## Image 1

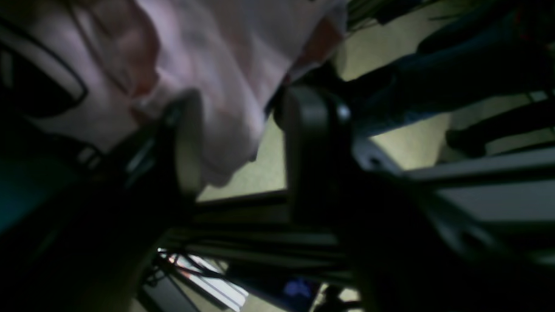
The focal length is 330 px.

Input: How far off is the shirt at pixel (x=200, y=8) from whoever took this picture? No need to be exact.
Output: 183 millimeters.
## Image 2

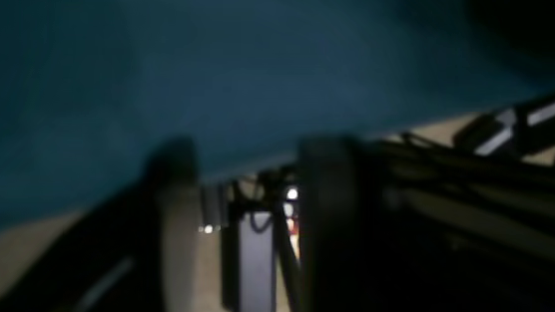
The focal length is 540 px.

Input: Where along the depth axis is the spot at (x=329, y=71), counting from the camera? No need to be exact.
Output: 179 millimeters.
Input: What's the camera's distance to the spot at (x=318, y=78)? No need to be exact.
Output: 179 millimeters.
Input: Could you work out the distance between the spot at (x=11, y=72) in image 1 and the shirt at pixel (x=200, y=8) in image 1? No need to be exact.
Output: 100 millimeters.
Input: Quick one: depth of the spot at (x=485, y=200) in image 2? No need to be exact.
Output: 376 millimeters.
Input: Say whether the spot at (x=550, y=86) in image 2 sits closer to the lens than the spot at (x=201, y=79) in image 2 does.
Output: No.
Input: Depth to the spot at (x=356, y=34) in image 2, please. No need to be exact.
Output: 180 millimeters.
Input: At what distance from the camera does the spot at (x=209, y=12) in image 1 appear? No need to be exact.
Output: 188 millimeters.
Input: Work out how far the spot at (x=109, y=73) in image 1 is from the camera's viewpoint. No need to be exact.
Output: 158 millimeters.
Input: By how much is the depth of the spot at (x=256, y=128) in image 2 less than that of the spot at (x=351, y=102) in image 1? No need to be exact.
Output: 1018 millimeters.
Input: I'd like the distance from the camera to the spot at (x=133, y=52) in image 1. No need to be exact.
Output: 158 millimeters.
